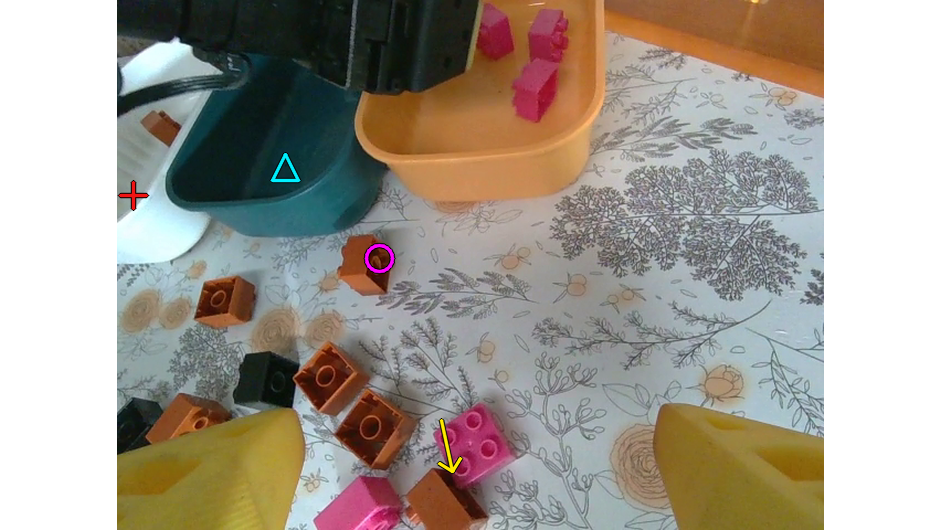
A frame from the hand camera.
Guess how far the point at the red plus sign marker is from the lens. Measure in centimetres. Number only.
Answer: 44
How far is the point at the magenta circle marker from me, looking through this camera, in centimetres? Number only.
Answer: 31
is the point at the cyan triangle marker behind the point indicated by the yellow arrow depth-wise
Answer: Yes
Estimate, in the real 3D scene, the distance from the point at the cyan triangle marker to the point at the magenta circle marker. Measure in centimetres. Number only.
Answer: 16
